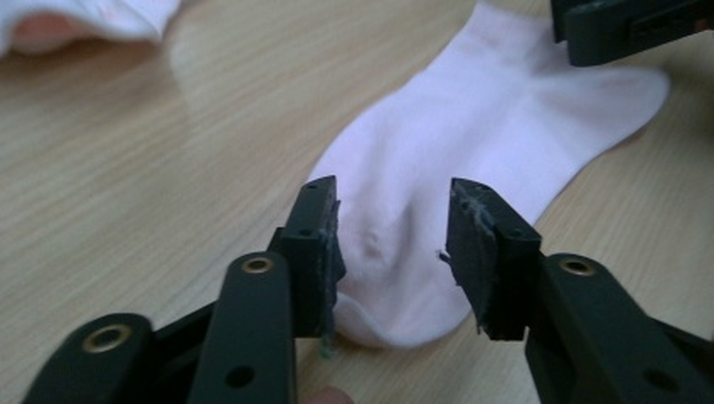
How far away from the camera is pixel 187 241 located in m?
0.110

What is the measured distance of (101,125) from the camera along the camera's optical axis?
0.126 m

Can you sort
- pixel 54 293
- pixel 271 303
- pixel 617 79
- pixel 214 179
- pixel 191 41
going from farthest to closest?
1. pixel 617 79
2. pixel 191 41
3. pixel 214 179
4. pixel 54 293
5. pixel 271 303

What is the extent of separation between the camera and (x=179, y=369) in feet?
0.204

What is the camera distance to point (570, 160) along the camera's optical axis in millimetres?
153

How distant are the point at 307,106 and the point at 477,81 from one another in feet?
0.259

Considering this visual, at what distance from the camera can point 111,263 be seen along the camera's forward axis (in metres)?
0.103

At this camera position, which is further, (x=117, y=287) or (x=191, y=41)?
(x=191, y=41)

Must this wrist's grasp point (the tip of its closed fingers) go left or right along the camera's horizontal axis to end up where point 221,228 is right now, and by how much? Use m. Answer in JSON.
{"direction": "left", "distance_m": 0.052}

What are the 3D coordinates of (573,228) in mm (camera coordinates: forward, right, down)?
(136, 81, 10)

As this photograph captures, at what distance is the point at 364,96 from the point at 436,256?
79mm

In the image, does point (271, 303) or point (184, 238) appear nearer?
point (271, 303)

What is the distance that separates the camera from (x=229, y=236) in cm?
11.3

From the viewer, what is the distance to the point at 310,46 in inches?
6.50

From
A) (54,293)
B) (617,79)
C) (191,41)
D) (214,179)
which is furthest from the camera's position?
(617,79)

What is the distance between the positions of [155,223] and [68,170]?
0.035 metres

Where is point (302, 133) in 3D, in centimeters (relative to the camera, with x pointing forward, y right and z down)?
(13.8, -2.1, -2.6)

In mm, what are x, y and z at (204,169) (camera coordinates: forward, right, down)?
(124, -52, -11)

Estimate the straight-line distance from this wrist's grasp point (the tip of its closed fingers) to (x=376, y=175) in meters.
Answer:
0.023

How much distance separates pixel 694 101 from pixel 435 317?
7.68 inches

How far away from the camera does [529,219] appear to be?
13.4 centimetres

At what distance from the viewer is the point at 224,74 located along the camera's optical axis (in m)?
0.148

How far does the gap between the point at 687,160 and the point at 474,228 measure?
154mm

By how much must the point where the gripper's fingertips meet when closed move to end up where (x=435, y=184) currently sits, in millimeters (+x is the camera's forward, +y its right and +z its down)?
(13, 17, -14)

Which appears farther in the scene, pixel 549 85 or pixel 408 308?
pixel 549 85

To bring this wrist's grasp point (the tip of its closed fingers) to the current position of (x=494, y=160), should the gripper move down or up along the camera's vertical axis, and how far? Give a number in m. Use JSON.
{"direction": "up", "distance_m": 0.024}

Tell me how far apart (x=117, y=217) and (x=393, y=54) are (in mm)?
131
